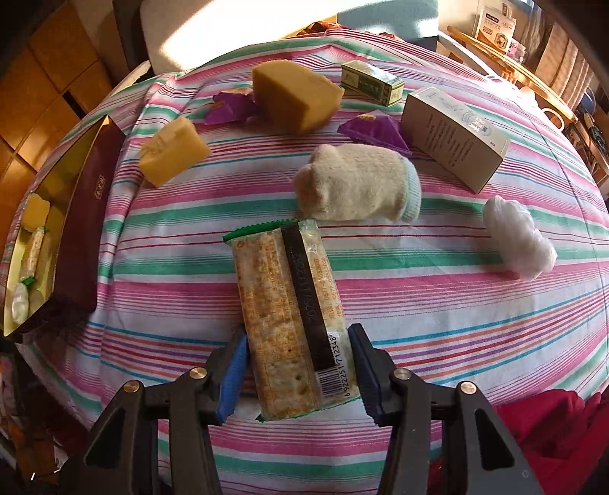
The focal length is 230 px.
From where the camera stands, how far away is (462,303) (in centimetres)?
12.9

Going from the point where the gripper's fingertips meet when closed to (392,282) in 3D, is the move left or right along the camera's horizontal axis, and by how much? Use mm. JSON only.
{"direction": "right", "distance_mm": 58}

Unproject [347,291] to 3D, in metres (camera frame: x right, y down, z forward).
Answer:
(0.029, 0.016, 0.140)

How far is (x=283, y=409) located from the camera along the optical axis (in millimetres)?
95

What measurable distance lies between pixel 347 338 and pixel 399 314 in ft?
0.147

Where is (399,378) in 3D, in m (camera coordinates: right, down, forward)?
(0.037, 0.042, 0.074)

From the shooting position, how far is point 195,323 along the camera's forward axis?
13.9cm

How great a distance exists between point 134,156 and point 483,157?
0.358 m

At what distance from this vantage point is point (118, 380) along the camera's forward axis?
0.126m

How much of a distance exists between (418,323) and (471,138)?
0.147 metres

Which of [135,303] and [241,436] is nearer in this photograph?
[241,436]

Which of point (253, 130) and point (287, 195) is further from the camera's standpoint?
point (253, 130)

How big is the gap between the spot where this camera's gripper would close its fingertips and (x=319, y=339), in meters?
0.022

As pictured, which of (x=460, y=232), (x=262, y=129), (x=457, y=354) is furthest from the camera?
(x=262, y=129)

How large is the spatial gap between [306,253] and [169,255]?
0.107 m

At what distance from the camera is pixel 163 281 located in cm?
15.1

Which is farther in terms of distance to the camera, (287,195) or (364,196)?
(287,195)

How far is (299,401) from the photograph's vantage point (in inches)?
3.80

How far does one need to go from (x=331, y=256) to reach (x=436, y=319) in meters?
0.080

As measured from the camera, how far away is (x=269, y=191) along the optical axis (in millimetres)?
171

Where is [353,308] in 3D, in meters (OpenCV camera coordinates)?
(0.032, 0.025, 0.136)

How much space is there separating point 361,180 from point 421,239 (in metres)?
0.064

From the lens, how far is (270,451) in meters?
0.108

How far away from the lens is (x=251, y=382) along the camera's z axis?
12.4 centimetres

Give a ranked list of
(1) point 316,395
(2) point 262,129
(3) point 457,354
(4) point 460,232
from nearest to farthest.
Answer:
(1) point 316,395, (3) point 457,354, (4) point 460,232, (2) point 262,129

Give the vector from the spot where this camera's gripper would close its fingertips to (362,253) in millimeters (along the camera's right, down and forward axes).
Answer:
(40, -45, 19)

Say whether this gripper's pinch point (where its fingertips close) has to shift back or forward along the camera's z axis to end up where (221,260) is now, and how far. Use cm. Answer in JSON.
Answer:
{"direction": "forward", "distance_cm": 2.5}
